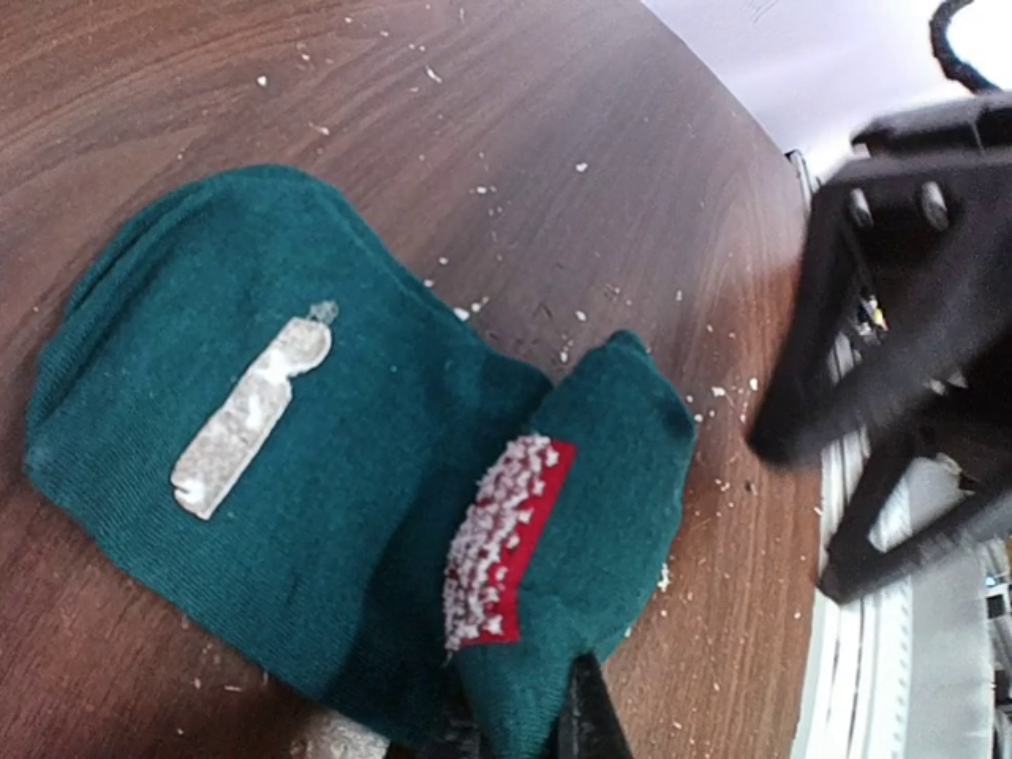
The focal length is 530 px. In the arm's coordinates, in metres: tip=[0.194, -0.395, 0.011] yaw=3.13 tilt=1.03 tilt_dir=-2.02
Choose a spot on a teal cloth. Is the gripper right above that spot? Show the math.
Teal cloth: pixel (313, 570)
Spot straight below the gripper: (525, 666)
Error right in the image: about -0.040 m
Error up in the image: about 0.016 m
Image right, in the arm's axes = (cos(yaw), sin(yaw)) = (cos(3.13), sin(3.13)) = (-1.000, 0.012)
Image up, in the arm's axes = (-sin(yaw), cos(yaw)) = (-0.012, -1.000)
Move = error right * image right + error up * image up = -0.040 * (-1.000, 0.012) + 0.016 * (-0.012, -1.000) = (0.040, -0.016) m
Target = tip + move = (0.194, -0.395) + (0.040, -0.016) = (0.234, -0.411) m
Distance to move = sqrt(0.040^2 + (-0.016)^2) = 0.043 m
Lined up (within 0.02 m)? 0.043 >= 0.02, so no
